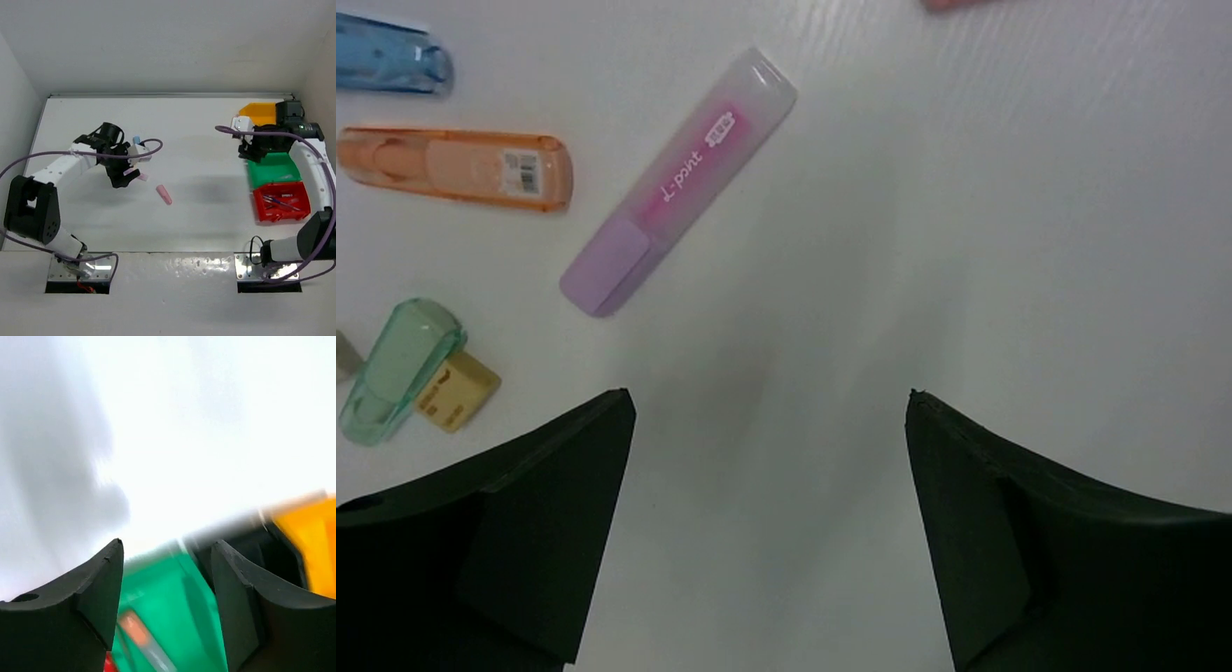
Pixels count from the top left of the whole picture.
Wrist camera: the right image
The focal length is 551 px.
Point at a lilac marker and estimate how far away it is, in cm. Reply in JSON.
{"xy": [679, 182], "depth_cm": 19.5}
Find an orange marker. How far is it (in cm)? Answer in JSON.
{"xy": [455, 165], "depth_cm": 19.7}
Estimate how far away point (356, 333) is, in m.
0.239
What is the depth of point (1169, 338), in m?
0.220
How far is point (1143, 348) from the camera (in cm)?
22.3
